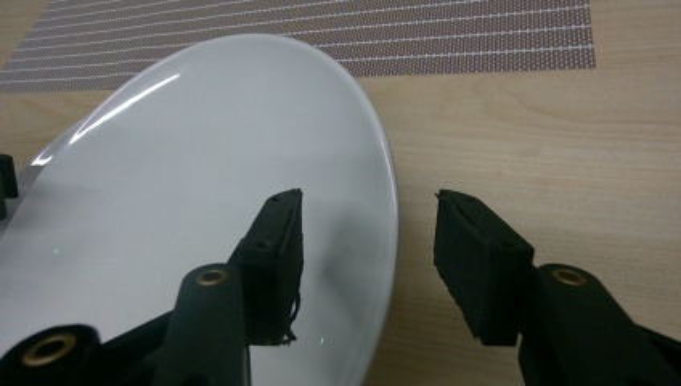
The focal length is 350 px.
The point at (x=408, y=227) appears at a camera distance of 146mm.
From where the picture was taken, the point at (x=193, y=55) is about 174mm away.
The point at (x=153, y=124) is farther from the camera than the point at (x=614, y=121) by 36mm.
